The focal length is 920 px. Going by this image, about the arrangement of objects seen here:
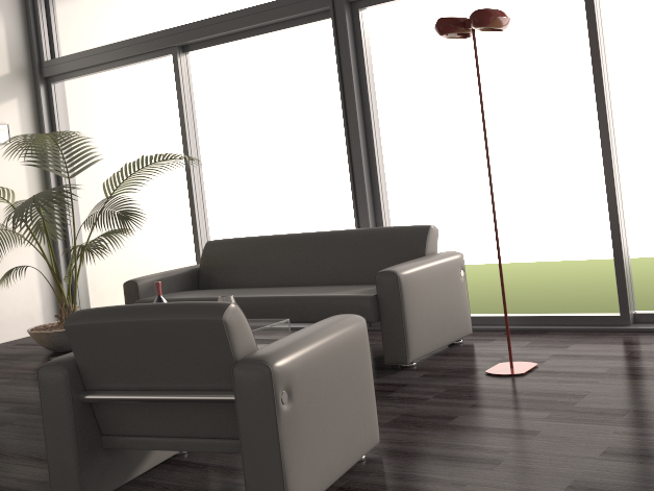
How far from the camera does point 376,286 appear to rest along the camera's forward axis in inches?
198

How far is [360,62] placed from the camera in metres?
6.21

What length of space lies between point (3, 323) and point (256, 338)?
137 inches

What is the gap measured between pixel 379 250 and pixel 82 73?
346cm

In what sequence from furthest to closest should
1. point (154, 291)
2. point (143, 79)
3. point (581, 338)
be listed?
point (143, 79) → point (154, 291) → point (581, 338)

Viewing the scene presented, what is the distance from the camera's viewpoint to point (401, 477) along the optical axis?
3.30 meters

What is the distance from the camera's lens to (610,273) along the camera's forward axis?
7.84 meters

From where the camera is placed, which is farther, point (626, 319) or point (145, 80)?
point (145, 80)

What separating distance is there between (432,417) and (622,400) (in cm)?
79

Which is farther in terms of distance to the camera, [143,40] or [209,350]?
[143,40]

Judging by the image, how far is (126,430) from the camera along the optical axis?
3.25 m

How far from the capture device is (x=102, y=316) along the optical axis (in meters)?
3.09

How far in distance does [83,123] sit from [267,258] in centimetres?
316

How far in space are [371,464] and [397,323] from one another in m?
1.55

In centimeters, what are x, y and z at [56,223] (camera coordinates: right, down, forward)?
(-230, -18, 772)

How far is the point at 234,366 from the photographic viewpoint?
2.90 m

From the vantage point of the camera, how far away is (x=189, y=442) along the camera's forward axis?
316cm

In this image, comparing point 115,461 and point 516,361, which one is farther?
point 516,361

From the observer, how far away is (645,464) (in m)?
3.21

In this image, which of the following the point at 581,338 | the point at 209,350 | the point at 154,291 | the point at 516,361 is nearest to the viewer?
the point at 209,350

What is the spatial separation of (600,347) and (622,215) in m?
0.87

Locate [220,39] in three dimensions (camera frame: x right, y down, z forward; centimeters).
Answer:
(-81, -158, 694)

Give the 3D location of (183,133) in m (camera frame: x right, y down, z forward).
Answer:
(-1.12, -0.87, 7.15)
